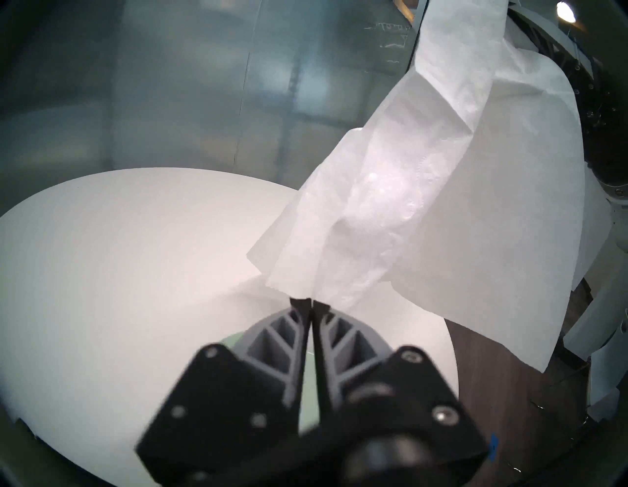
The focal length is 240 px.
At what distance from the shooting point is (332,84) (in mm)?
1158

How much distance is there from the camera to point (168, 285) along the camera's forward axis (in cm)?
32.6

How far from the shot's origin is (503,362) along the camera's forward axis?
1.419m

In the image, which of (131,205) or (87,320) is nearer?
(87,320)

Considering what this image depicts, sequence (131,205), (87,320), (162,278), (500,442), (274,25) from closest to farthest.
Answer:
(87,320), (162,278), (131,205), (274,25), (500,442)

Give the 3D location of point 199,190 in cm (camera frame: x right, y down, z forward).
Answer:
(-30.2, -14.3, 61.5)

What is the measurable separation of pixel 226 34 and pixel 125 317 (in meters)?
0.900

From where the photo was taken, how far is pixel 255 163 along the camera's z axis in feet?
3.485

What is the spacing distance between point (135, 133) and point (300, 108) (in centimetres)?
72.1

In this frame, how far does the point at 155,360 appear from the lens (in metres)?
0.233

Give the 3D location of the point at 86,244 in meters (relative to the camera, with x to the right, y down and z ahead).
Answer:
(-0.381, 0.001, 0.339)

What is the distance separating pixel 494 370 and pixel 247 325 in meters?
1.786

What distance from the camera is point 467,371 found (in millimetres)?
1305

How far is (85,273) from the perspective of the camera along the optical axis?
0.961 ft

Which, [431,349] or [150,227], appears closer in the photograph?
[431,349]

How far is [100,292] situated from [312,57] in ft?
3.863

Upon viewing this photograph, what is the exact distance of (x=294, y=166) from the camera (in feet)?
4.171
